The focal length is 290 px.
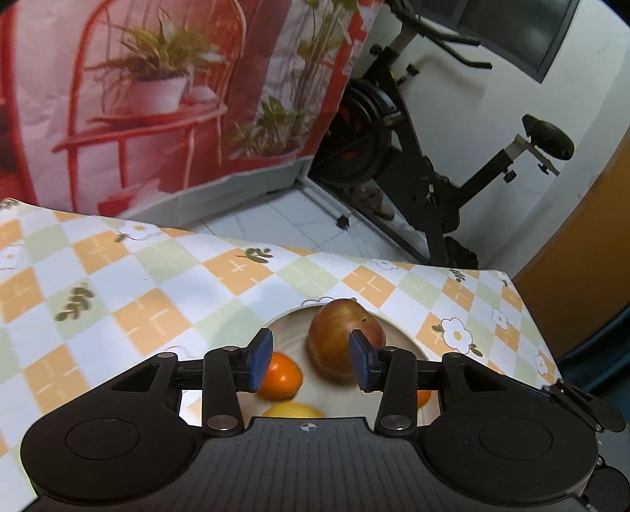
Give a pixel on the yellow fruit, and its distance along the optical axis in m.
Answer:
(291, 410), 0.173 m

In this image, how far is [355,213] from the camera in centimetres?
129.9

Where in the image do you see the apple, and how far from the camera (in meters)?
(335, 335), 0.218 meters

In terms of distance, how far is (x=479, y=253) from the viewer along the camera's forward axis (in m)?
1.26

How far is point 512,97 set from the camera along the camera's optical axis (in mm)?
850

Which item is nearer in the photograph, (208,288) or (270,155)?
(208,288)

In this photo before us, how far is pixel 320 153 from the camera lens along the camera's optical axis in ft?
4.05

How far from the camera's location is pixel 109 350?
7.88 inches

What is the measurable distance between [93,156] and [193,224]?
500 mm

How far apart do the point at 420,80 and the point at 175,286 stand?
4.428 ft

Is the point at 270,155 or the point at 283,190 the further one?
the point at 283,190

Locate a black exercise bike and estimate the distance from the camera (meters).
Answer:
(414, 158), 1.015 meters

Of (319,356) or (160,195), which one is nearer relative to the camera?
(319,356)

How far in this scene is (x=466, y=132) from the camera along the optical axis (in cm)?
105.3

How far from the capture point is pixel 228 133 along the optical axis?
2.480 ft

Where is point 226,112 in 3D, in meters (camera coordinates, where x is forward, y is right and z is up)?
(0.691, -0.221, 0.413)

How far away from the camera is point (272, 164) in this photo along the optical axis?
100.5cm

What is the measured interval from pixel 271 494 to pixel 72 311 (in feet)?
0.88

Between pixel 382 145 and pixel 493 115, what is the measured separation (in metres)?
0.53

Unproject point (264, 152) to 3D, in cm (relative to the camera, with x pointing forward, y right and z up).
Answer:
(93.1, -14.7, 38.2)
